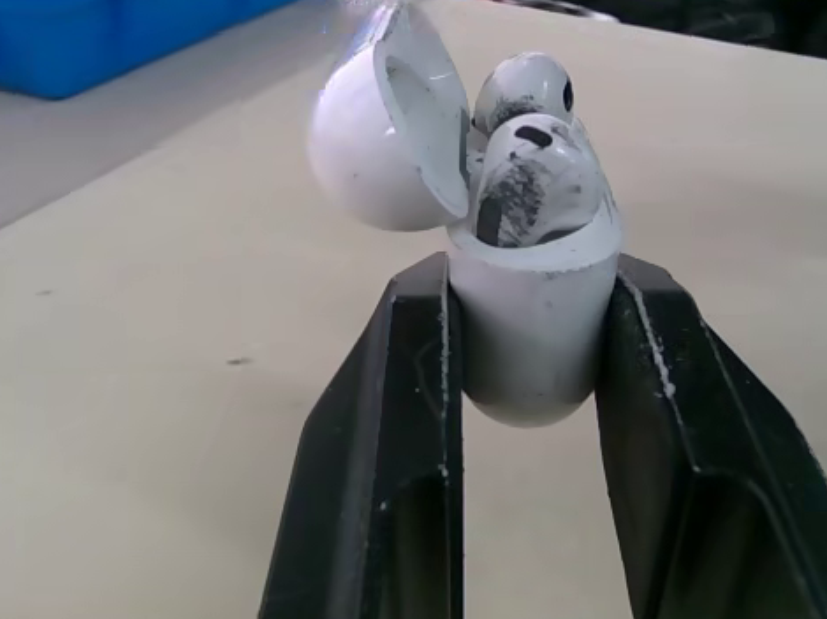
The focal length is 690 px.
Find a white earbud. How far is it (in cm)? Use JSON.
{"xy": [526, 81], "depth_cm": 9.3}
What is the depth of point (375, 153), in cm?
6.7
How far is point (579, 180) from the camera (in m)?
0.074
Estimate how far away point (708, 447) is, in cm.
6.0
